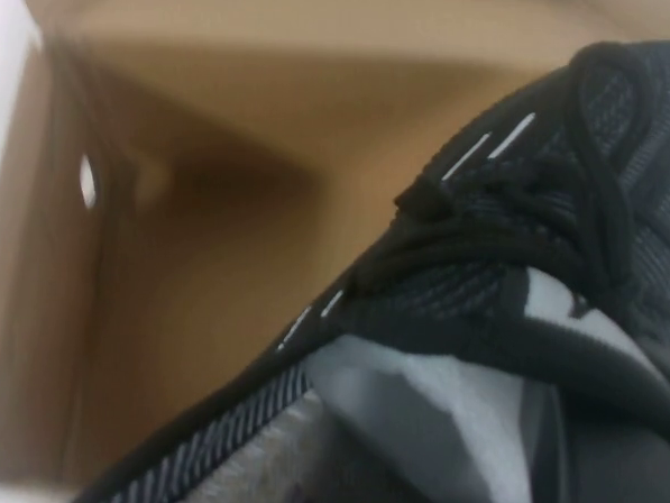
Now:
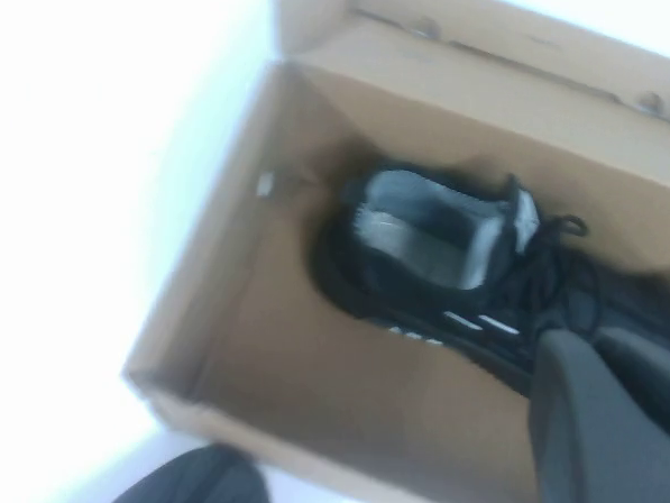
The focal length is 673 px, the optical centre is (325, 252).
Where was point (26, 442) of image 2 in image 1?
out of view
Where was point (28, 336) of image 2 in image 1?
out of view
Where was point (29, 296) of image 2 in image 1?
out of view
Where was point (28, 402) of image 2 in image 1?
out of view
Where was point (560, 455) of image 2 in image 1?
on the gripper
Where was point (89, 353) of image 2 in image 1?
out of view
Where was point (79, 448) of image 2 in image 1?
out of view
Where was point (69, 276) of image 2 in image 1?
out of view
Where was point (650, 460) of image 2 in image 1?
on the gripper
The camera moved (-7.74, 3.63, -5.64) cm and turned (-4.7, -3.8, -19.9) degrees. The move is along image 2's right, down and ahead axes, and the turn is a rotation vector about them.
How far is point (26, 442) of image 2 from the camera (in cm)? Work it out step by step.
In image 1: out of view, so can't triangulate
Estimated depth: about 42.9 cm
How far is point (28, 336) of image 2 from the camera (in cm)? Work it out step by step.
In image 1: out of view, so can't triangulate
Estimated depth: about 46.1 cm
